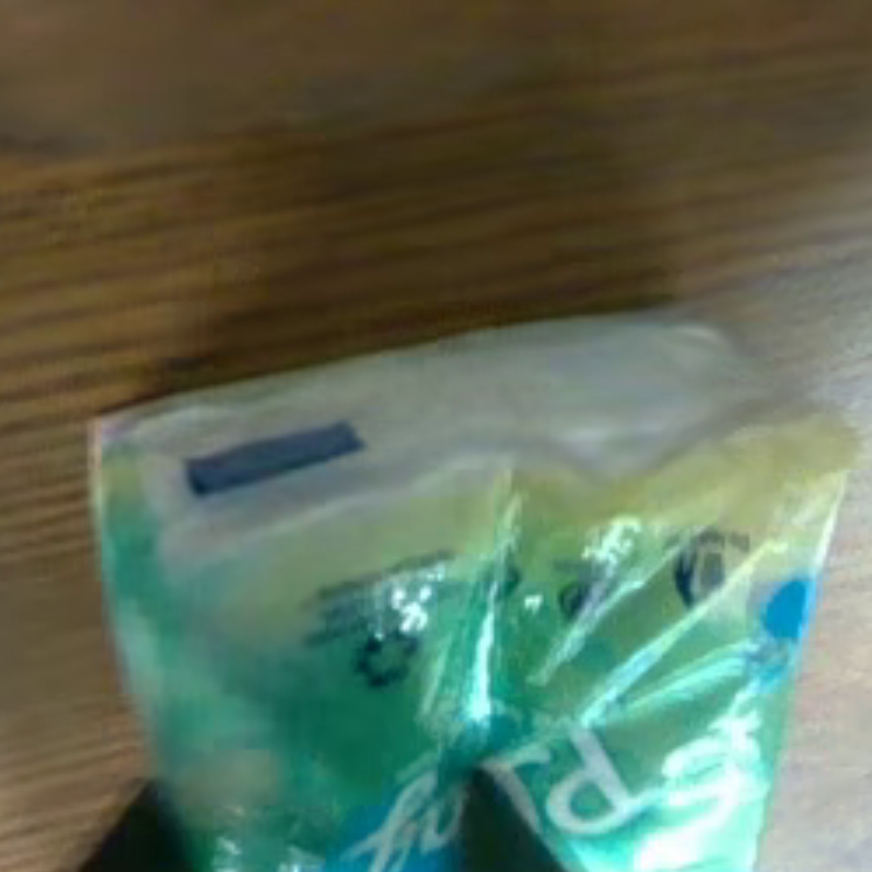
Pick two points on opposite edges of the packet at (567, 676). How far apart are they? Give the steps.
True size: about 4.8 cm
Opposite edges: (150, 728), (796, 649)
Size in pixels = sqrt((796 - 150)^2 + (728 - 649)^2) = 651 px
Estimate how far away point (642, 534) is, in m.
0.076
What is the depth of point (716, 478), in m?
0.077
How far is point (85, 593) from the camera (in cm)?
9.6
